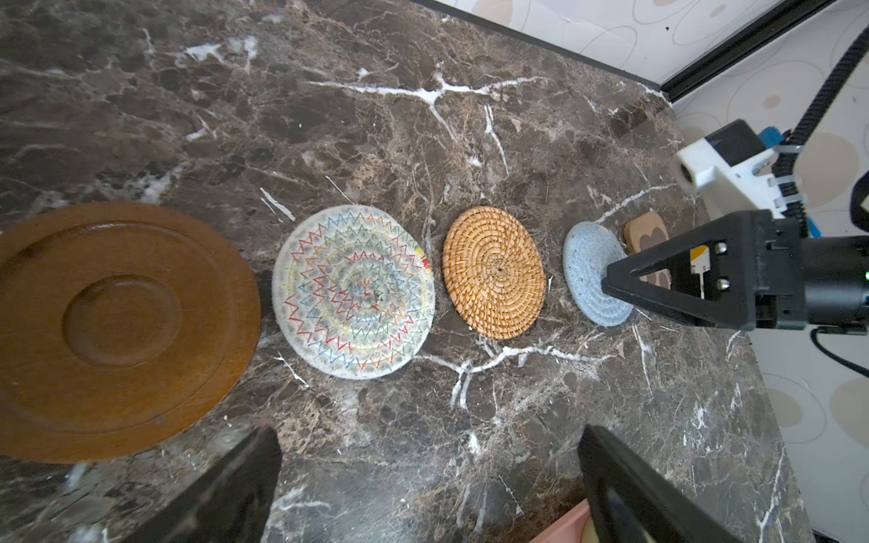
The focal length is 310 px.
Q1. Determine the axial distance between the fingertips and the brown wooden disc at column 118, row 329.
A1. 55 millimeters

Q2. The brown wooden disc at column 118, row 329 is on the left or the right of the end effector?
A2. left

